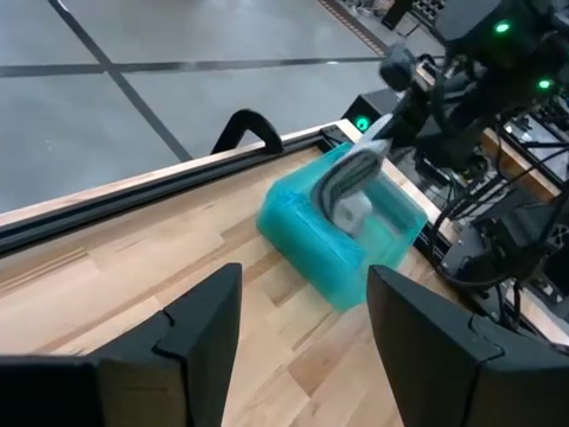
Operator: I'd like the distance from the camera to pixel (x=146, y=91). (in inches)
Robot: Around 80.6 in.
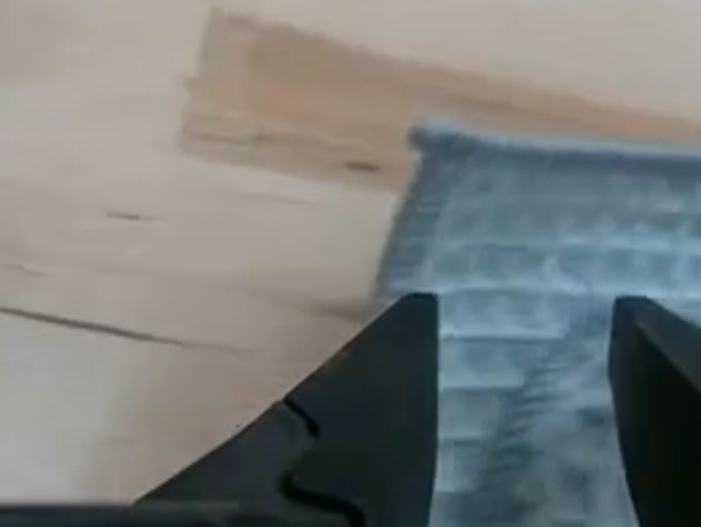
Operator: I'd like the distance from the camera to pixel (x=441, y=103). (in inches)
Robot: Around 5.6 in.
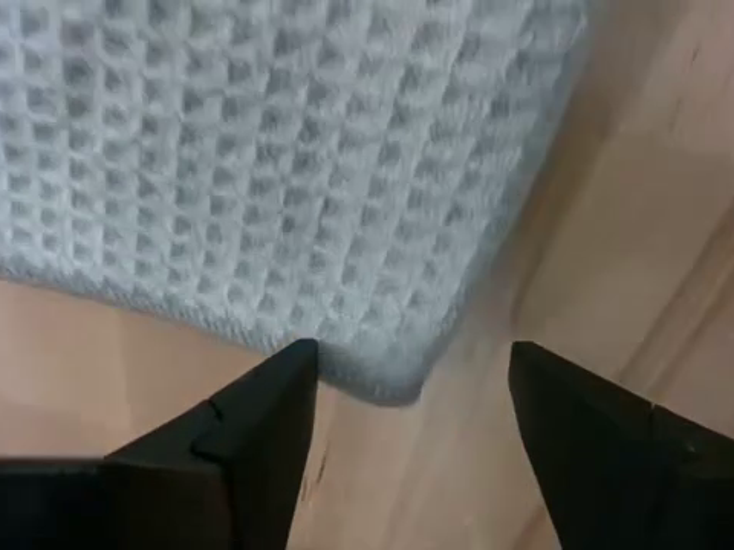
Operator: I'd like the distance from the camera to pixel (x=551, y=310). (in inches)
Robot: Around 4.5 in.
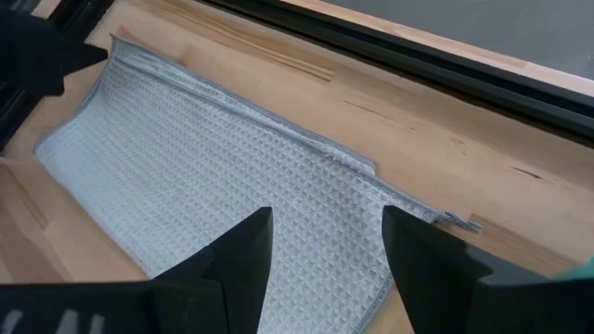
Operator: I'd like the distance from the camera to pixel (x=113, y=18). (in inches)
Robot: Around 15.0 in.
